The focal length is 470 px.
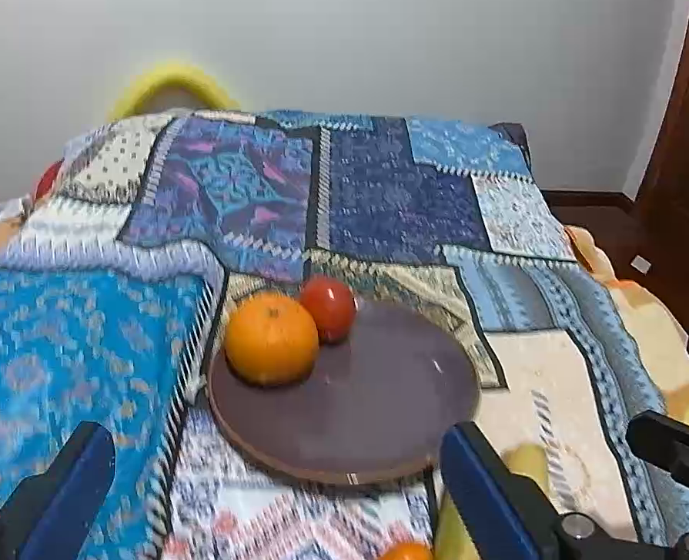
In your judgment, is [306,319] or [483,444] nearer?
[483,444]

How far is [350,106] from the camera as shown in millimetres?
1437

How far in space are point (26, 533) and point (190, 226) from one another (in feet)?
1.274

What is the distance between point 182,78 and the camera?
1.173 m

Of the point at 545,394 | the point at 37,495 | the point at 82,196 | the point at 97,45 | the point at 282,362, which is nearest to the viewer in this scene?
the point at 37,495

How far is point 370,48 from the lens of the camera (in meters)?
1.331

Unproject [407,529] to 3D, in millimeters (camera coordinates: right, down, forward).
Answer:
(43, 152, 262)

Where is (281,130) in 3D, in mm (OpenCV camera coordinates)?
(-86, -214, 649)

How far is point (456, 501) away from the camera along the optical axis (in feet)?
0.329

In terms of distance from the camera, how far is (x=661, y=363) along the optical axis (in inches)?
16.40

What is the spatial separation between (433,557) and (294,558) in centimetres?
8.0

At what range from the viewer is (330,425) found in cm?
31.2

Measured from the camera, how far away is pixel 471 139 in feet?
2.227

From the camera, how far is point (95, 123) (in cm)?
117.6

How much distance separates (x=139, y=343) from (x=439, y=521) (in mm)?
248

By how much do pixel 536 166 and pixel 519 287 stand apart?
5.198 ft

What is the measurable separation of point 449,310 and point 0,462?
39.7cm

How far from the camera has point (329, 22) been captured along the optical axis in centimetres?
123.9

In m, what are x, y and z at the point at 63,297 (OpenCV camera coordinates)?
(-0.222, 0.013, 0.329)

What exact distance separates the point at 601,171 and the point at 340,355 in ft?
7.039

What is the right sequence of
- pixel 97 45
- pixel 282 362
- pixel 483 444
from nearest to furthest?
pixel 483 444, pixel 282 362, pixel 97 45

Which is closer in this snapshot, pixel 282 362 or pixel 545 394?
pixel 282 362

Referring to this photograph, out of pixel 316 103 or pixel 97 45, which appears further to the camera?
pixel 316 103
